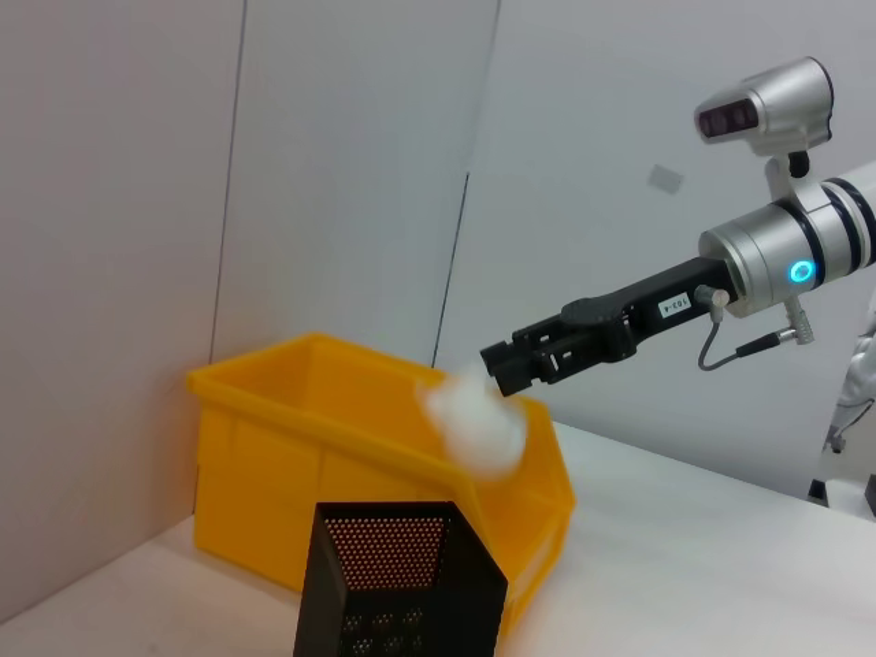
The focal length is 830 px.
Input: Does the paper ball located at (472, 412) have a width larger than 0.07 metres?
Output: Nope
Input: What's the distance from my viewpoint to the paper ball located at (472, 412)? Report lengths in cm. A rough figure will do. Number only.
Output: 53
